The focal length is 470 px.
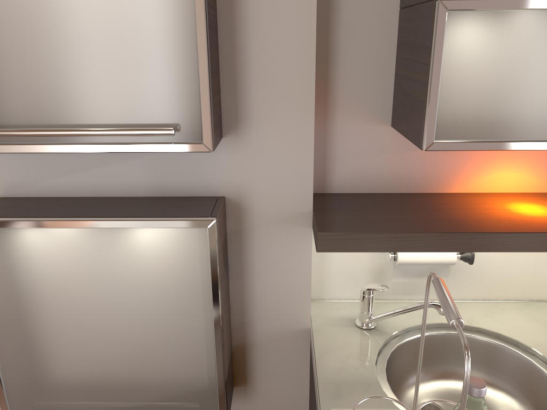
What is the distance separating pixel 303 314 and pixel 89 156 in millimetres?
708

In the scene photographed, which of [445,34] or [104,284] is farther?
[104,284]

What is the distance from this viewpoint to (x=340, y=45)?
1.23m

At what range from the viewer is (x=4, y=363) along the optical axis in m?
1.21

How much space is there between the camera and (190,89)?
3.20 feet

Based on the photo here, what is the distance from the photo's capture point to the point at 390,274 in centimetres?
145

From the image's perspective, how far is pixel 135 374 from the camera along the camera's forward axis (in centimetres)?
121

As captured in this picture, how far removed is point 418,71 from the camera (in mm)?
1035

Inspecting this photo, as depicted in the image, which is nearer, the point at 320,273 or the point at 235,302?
the point at 235,302

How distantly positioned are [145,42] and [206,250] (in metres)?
0.46

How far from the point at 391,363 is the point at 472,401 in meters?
0.64

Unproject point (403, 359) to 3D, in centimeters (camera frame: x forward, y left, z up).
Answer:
(131, -36, -43)

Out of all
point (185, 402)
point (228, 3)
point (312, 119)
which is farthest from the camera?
point (185, 402)

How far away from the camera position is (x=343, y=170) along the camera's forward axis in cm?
134

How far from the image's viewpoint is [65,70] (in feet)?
3.17

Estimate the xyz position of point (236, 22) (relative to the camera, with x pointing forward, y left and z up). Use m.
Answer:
(1.08, 0.08, 0.42)

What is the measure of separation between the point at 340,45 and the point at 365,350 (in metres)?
0.80

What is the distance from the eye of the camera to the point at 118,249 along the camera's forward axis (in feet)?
3.59

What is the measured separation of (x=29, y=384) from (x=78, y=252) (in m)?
0.42

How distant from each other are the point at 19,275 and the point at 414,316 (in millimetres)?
1063

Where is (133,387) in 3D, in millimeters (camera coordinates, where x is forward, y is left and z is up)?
(1223, 361, -472)

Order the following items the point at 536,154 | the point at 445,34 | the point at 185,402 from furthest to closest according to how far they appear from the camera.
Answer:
the point at 536,154 > the point at 185,402 > the point at 445,34

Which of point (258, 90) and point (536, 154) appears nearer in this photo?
point (258, 90)
